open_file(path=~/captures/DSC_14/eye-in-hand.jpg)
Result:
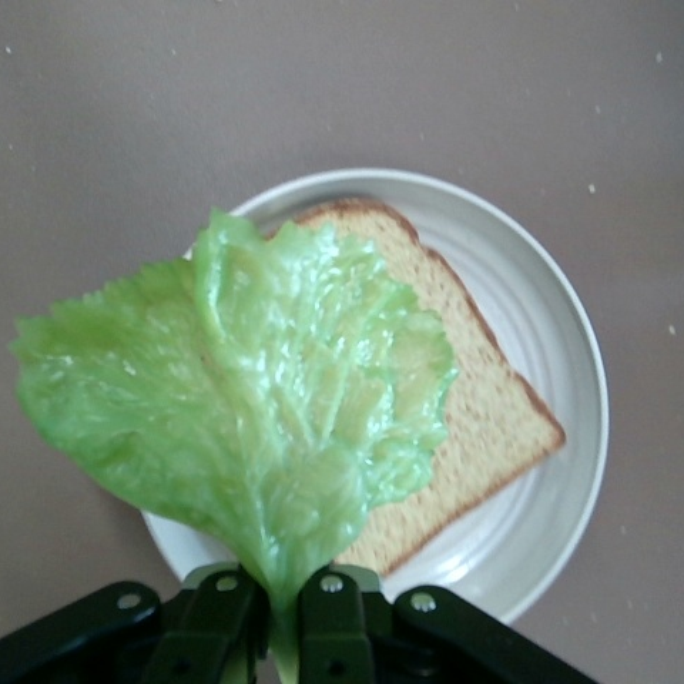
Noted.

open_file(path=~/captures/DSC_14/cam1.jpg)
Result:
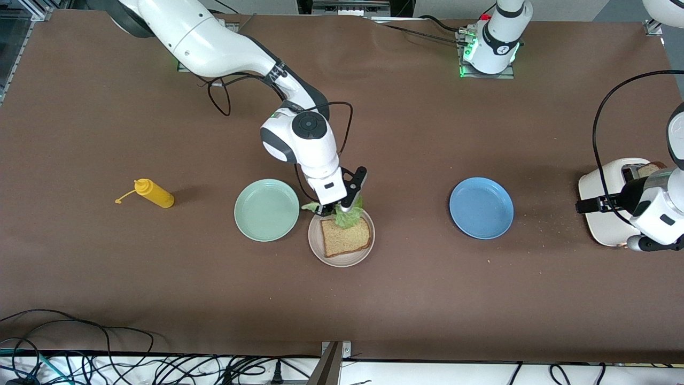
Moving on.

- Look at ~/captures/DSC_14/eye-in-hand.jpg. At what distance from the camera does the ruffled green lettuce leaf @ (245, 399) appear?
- 12 centimetres
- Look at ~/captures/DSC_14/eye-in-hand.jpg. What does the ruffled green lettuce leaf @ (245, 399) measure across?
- 8 centimetres
